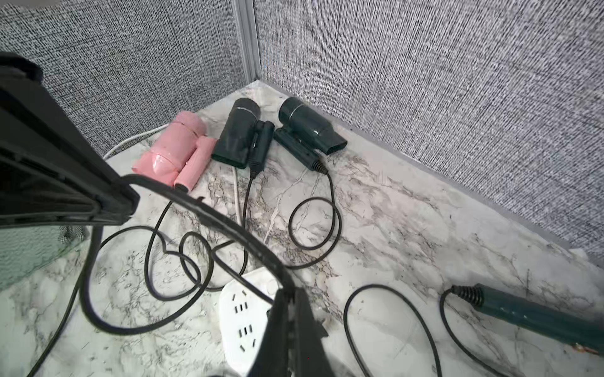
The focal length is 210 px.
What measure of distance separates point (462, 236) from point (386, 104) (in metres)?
0.282

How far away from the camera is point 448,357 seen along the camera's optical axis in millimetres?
261

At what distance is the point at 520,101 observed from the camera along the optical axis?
30.4 centimetres

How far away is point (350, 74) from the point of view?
0.493 m

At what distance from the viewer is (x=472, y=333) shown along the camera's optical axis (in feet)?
0.901

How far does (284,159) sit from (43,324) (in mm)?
432

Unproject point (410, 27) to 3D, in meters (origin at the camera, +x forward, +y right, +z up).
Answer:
(0.362, 0.200, 0.250)

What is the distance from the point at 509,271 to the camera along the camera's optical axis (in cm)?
32.1

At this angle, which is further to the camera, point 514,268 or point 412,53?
point 412,53

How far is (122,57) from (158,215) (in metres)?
0.351

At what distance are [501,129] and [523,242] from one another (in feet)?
0.586

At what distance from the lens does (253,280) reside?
29.0 centimetres

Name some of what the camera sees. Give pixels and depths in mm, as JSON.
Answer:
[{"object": "socket block", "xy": [238, 310], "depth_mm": 268}]

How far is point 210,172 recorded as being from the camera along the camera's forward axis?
44.5 centimetres

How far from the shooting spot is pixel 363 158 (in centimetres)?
46.3

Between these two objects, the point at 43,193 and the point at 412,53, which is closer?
the point at 43,193

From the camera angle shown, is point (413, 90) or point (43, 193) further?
point (413, 90)

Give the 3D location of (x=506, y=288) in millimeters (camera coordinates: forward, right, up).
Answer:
(306, 309, -143)
